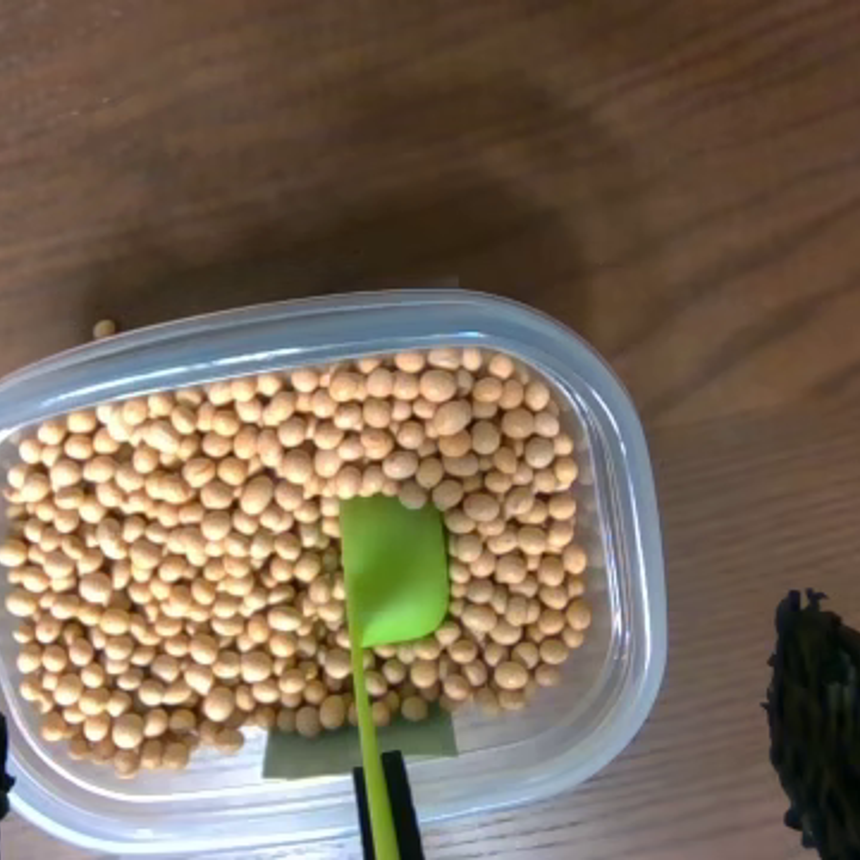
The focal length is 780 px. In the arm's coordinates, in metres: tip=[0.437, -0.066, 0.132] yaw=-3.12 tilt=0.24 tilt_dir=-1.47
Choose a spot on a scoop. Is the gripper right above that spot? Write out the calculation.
Scoop: at (392, 536)
Spot straight below the gripper: (364, 508)
Gap right in the picture ≈ 0.007 m
Gap up in the picture ≈ -0.006 m
Picture right, in the arm's axes = (cos(yaw), sin(yaw)) = (cos(-3.12), sin(-3.12)) = (-1.000, -0.022)
Picture up, in the arm's axes = (-sin(yaw), cos(yaw)) = (0.022, -1.000)
Move = gap right × picture right + gap up × picture up = 0.007 × (-1.000, -0.022) + (-0.006) × (0.022, -1.000) = (-0.007, 0.006) m
New position = tip + move = (0.437, -0.066) + (-0.007, 0.006) = (0.430, -0.060) m
Distance to move = √((-0.007)² + 0.006²) = 0.009 m
Lined up (within 0.02 m)? 0.009 < 0.02, so yes
